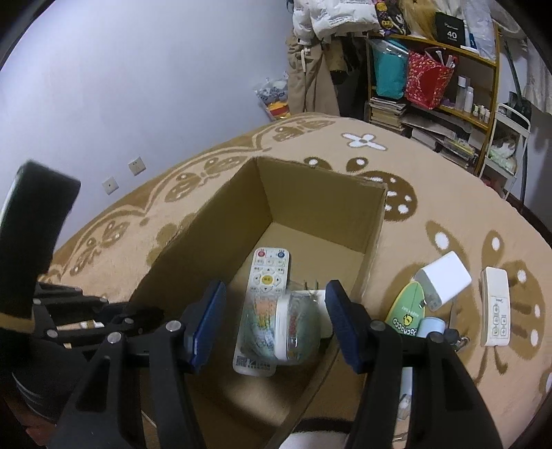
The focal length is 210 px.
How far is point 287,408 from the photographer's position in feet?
0.48

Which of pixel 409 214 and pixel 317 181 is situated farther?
pixel 409 214

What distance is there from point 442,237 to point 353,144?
268mm

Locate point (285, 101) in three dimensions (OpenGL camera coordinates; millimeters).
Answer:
(61, 768, -1108)

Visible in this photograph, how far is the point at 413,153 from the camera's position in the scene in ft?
1.20

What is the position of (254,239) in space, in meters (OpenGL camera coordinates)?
(-0.026, -0.012, -0.267)

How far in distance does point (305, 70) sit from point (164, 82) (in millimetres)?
762

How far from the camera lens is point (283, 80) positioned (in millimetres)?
1093

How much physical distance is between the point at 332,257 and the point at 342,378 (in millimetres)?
138

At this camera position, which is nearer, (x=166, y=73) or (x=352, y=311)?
(x=352, y=311)

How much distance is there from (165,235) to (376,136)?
486 millimetres

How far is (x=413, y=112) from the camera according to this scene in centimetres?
81.3

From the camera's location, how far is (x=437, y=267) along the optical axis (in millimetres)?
185

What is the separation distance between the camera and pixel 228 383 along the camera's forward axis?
167 mm

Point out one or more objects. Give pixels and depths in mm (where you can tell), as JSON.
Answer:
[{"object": "open cardboard box", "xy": [321, 197], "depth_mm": 213}, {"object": "green oval card", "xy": [409, 311], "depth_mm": 180}, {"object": "clear patterned case", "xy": [286, 328]}, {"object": "white narrow remote", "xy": [495, 307]}, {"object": "white charger", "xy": [443, 278], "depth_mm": 175}]

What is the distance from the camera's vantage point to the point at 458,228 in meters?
0.23

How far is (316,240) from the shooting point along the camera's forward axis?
0.26m

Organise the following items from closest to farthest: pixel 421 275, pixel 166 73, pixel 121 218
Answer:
pixel 421 275
pixel 121 218
pixel 166 73
